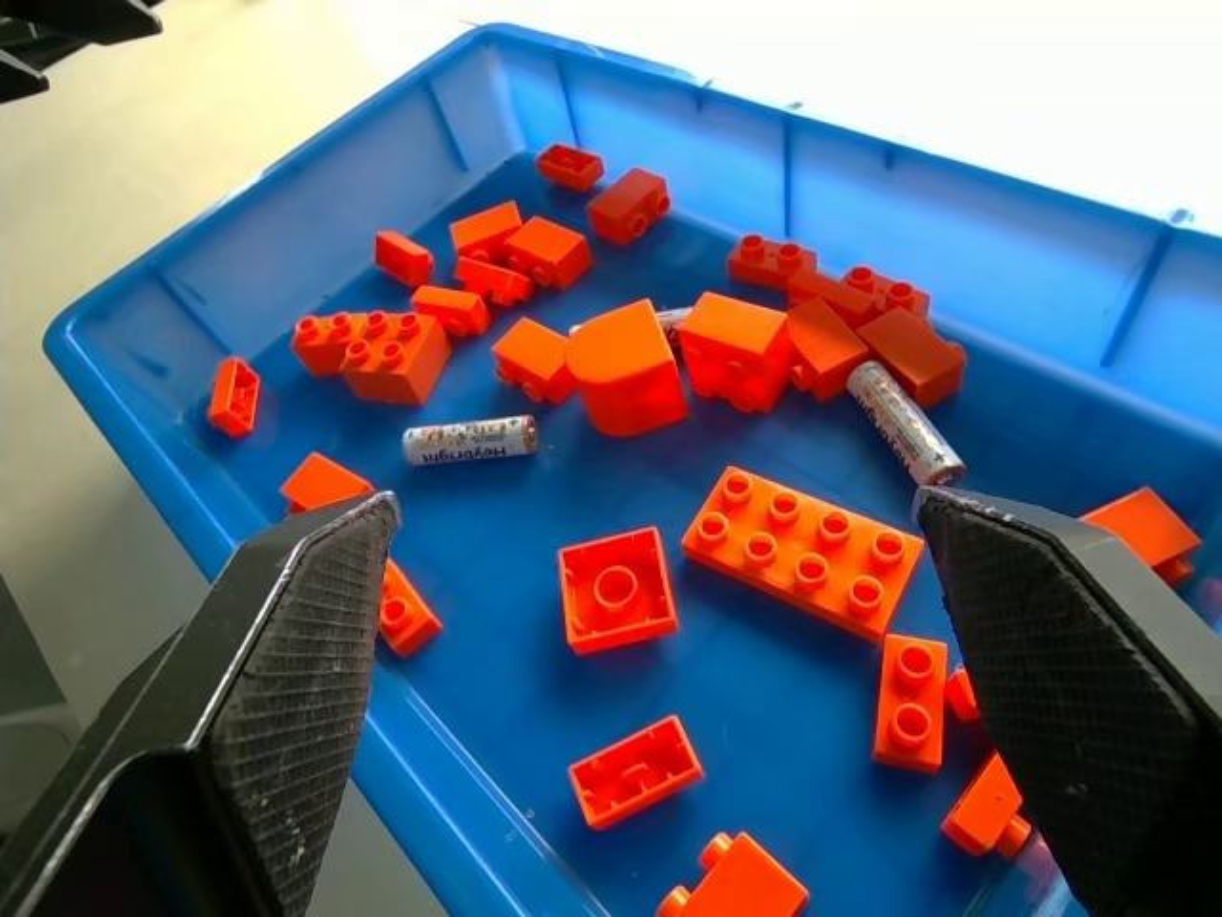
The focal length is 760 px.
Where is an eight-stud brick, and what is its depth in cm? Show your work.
Pixel: (802, 551)
Edge pixels: (705, 503), (903, 594)
Span in pixels = √((903 − 705)² + (594 − 503)²) = 218 px
Real span ≈ 5.7 cm
Distance from the camera = focal length × real span / span in pixels = 760 × 5.7 / 218 = 19.9 cm
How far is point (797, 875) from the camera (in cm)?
16.4
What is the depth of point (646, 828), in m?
0.179
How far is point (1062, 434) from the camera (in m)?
0.214
